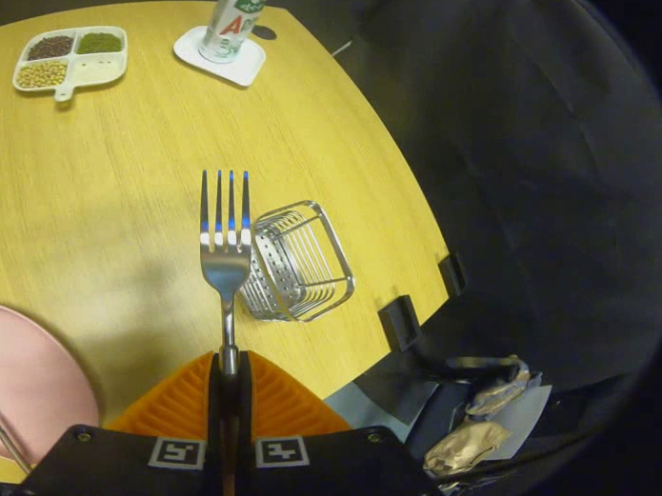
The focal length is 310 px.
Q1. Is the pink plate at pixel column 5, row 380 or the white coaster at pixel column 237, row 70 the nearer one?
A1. The pink plate is the nearer one.

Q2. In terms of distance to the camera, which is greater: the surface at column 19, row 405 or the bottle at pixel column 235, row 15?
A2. The bottle at pixel column 235, row 15 is further.

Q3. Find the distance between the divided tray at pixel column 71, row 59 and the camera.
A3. It's roughly 17.5cm from the lens.

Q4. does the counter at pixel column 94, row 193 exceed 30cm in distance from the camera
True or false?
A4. False.

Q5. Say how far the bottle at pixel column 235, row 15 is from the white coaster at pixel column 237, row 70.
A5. Close to 8.5cm.

